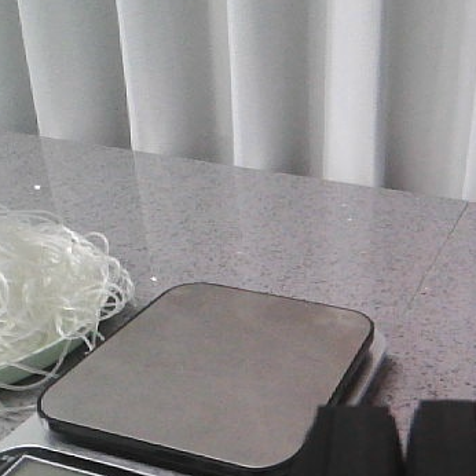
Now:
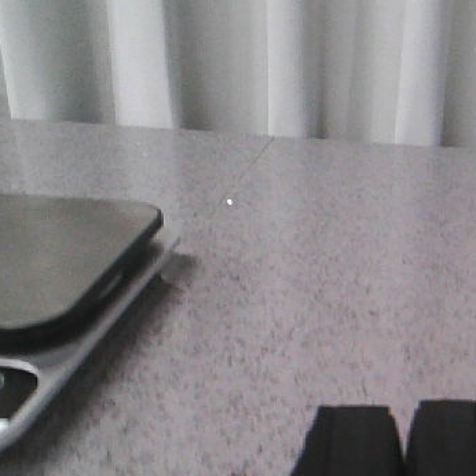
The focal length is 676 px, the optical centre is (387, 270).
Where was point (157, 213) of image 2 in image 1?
[370, 327]
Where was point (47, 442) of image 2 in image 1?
out of view
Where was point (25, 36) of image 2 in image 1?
[254, 95]
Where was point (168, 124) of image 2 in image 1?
[371, 181]
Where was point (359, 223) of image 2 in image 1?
out of view
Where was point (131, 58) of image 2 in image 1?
[344, 119]
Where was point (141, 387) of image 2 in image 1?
out of view
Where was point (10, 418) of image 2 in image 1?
out of view
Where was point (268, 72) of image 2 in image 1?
[471, 139]
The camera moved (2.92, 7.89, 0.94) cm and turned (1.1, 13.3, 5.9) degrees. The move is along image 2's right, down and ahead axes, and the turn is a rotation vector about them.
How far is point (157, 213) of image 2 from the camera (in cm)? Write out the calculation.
Match in image 1: (370, 327)
Lens distortion: small
With the camera's turn undone = (370, 327) rotated by (-1.1, -13.3, -5.9) degrees = (216, 352)
Parallax in y = 352 - 213 = 139 px
Pixels from centre = 352 - 270 = 82 px
Depth = (focal length * move down - pixels from centre * move ahead) / parallax = (676 * 7.89 - 82 * 0.94) / 139 = (5333.64 - 77.08) / 139 = 5256.56 / 139 = 37.8 cm
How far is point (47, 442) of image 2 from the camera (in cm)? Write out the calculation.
Match in image 1: out of view, so can't triangulate
Estimated depth ≈ 25.8 cm
